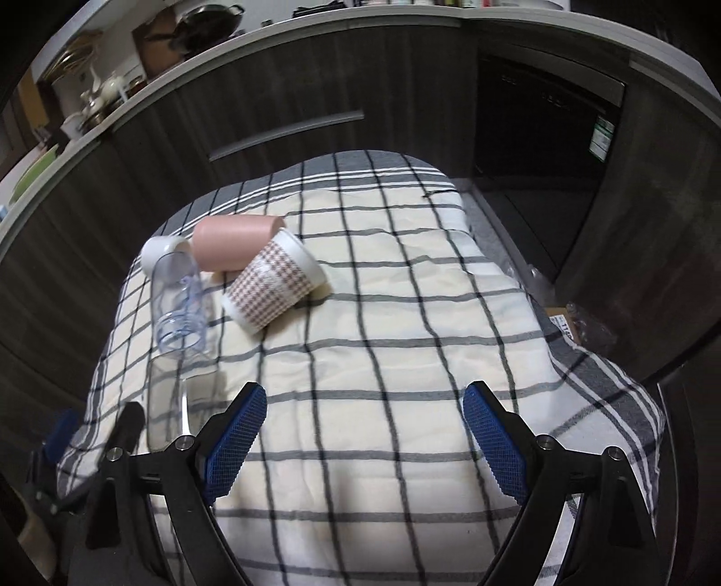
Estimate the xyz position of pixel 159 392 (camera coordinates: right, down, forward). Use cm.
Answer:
(-23.4, 9.5, 24.4)

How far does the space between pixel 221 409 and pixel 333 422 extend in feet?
0.368

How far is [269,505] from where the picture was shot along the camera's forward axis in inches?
6.96

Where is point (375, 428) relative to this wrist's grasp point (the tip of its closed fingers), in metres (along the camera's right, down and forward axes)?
(0.008, 0.058, 0.077)

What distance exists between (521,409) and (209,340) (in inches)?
12.62

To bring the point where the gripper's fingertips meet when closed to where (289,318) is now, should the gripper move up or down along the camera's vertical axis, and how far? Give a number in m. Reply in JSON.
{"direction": "up", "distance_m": 0.027}

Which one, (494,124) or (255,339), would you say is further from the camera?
(494,124)

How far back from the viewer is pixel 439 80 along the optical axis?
0.681 m

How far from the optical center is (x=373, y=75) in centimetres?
66.4

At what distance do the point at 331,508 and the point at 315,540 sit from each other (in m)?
0.033

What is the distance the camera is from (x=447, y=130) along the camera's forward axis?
848 millimetres

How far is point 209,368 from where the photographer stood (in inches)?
10.12

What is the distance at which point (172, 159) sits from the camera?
76.9cm

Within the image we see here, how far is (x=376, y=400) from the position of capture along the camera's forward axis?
0.220 meters

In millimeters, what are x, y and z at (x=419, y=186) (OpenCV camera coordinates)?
(80, -179, 372)

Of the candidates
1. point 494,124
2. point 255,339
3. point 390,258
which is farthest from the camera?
point 494,124

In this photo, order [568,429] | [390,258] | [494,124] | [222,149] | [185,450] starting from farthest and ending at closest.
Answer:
[222,149]
[494,124]
[390,258]
[568,429]
[185,450]

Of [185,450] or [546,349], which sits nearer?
[185,450]

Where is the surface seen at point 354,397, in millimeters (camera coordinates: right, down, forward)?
(-9, 73, 224)

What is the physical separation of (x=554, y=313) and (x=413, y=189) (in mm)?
390

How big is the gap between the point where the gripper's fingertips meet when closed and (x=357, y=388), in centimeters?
10.3

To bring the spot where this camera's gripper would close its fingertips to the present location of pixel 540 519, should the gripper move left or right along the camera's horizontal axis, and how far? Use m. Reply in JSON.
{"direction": "right", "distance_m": 0.039}

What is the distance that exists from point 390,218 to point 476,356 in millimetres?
205

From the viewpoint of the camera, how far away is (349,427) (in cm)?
21.0

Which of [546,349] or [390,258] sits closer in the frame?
[546,349]

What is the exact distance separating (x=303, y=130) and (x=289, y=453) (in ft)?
3.205

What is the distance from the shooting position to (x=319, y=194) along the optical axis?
1.286 feet
